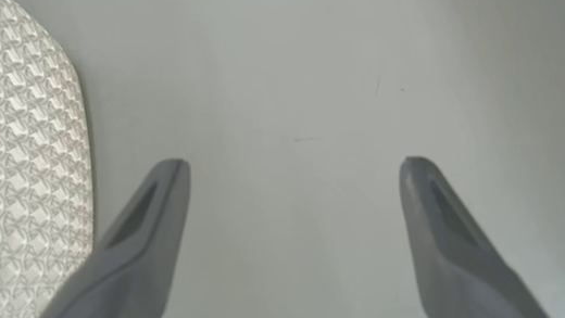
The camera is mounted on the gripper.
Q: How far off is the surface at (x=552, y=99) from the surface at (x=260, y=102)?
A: Roughly 0.160 meters.
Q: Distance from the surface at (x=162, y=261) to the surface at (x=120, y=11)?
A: Roughly 0.305 meters.
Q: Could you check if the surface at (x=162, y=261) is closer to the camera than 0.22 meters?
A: Yes.
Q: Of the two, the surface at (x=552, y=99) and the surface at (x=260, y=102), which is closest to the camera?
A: The surface at (x=552, y=99).
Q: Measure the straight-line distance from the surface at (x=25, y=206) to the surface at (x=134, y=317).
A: Roughly 0.185 meters.
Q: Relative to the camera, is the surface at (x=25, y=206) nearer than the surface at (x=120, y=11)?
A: Yes.
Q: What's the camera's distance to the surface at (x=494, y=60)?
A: Roughly 0.281 meters.
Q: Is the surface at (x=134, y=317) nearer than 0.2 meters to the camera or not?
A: Yes.
